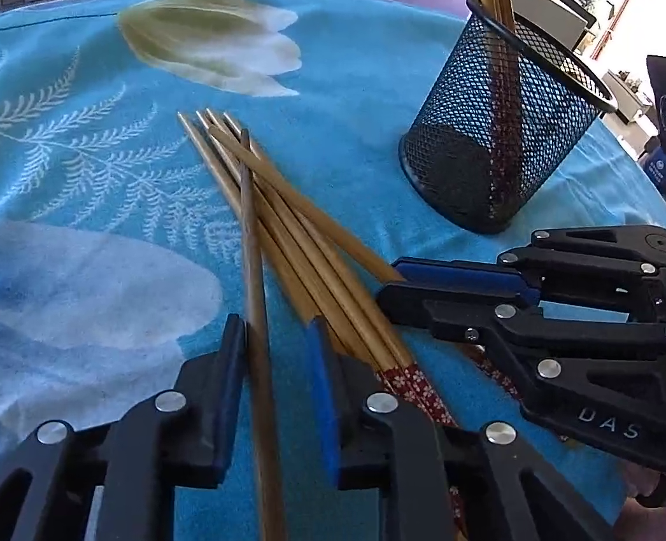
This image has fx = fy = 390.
From the camera's point of view, is point (200, 172) or the blue flowered tablecloth located at (16, 201) farther away? Use a full sentence.
Between the blue flowered tablecloth located at (16, 201) and point (200, 172), the greater distance from the camera belongs to point (200, 172).

Of the two, point (475, 51) and point (114, 527), which is closest to the camera? Use a full sentence.
Depth-wise, of point (475, 51) and point (114, 527), the nearer is point (114, 527).

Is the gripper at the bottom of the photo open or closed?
The gripper is open, with a gap between its two fingers.

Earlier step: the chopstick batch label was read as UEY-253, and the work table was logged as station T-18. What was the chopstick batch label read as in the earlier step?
The batch label was read as UEY-253.

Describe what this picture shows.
Black gripper fingers reach over a pile of wooden chopsticks on a blue patterned cloth, with a black mesh holder and another black gripper nearby.

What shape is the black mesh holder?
It is a cylinder, open at the top.

Range to point (329, 277)? Measure in centimetres. Round it. Use a full sentence.
From the lens, point (329, 277) is about 14 cm away.

Checking: how far is the plain wooden chopstick located at (252, 252) from my camera right now? Measure in centimetres. Round it. Use a full sentence.
Seen from the camera, the plain wooden chopstick located at (252, 252) lies at a depth of 14 cm.

